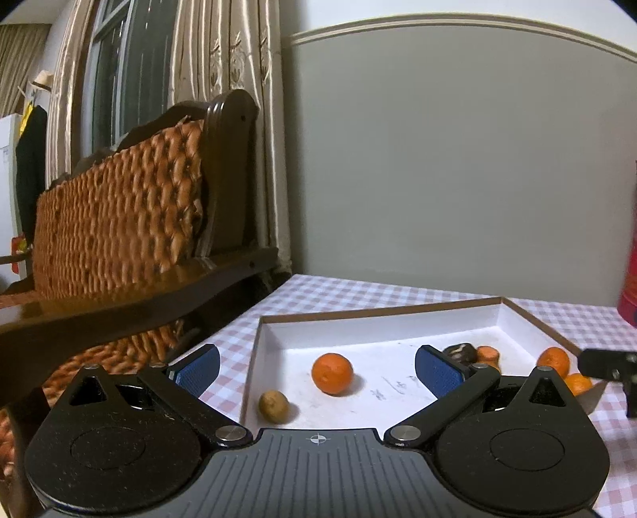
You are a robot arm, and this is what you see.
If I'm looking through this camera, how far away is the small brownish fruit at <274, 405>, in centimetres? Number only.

22.6

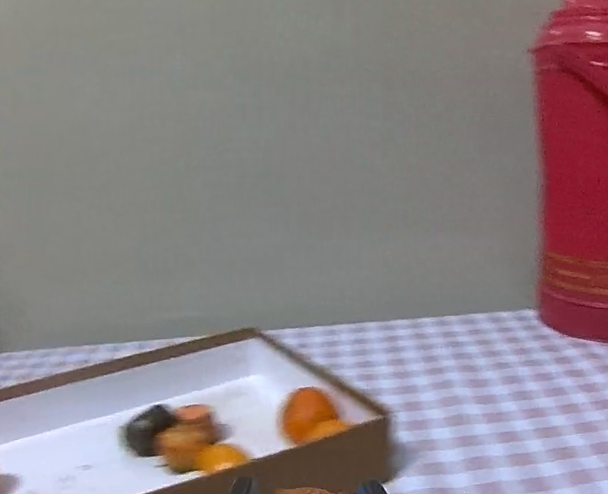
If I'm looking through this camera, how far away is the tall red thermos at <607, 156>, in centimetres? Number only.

47.2

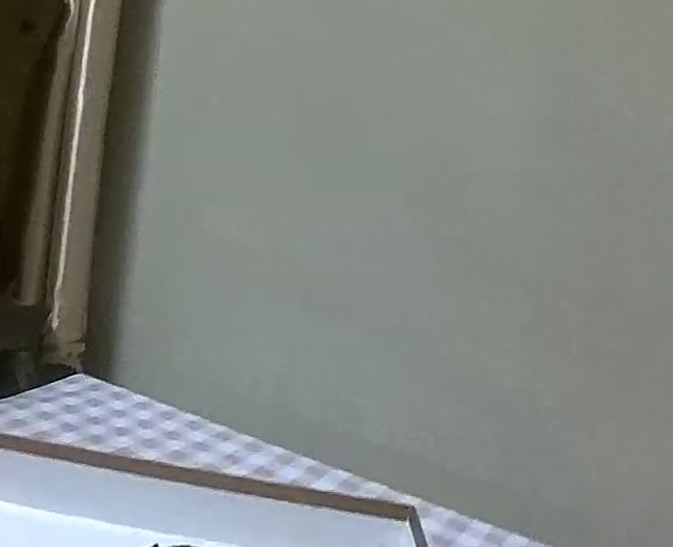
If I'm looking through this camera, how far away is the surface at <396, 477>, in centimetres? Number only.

63.3

